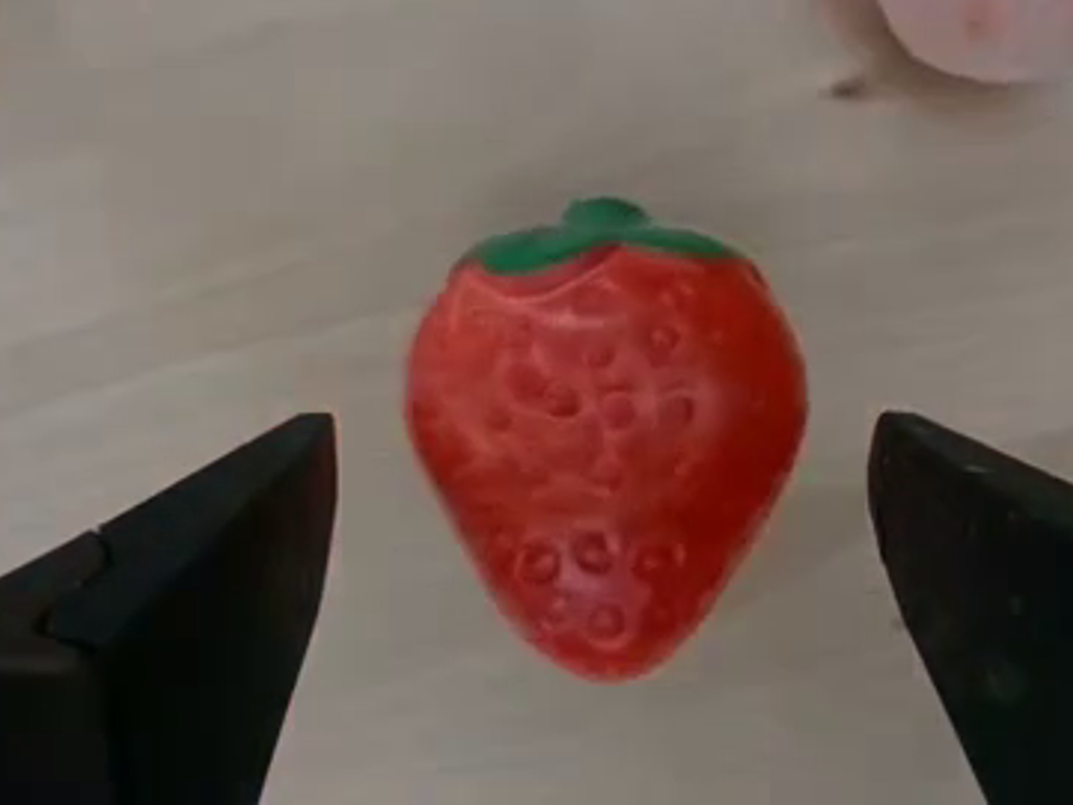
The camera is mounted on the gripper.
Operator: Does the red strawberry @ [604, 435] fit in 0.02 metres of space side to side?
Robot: No
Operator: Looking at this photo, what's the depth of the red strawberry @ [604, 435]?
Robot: Around 0.090 metres
